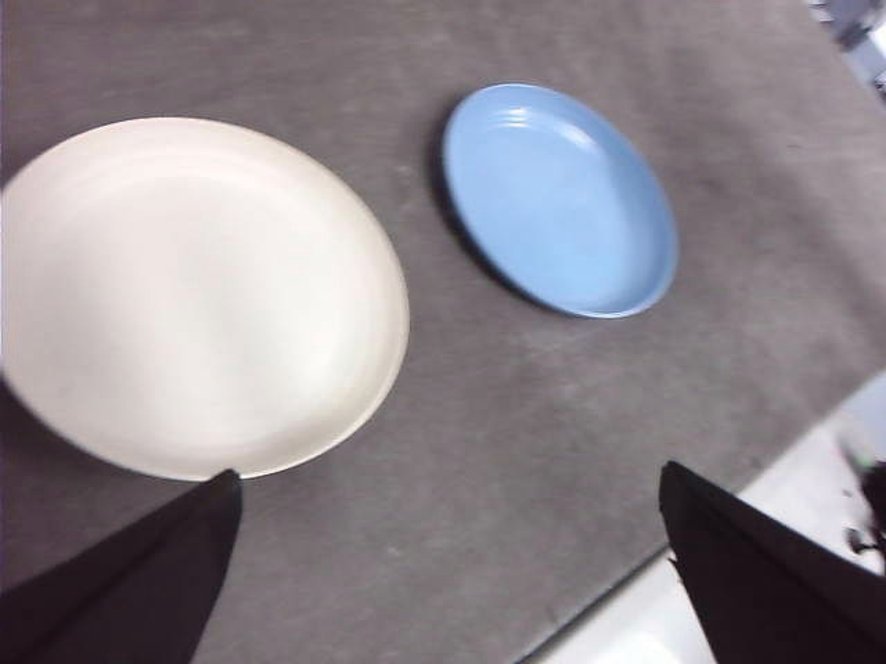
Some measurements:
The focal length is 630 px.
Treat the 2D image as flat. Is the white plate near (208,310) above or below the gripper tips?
Above.
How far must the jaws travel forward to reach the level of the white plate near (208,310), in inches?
Approx. 8.4 inches.
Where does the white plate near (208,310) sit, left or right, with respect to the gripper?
Left.
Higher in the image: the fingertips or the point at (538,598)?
The fingertips.
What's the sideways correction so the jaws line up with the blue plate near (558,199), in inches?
Right: 3.2 inches.
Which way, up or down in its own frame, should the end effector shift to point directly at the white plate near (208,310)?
Down.
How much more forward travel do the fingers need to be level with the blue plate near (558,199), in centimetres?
Approx. 39.7 centimetres.
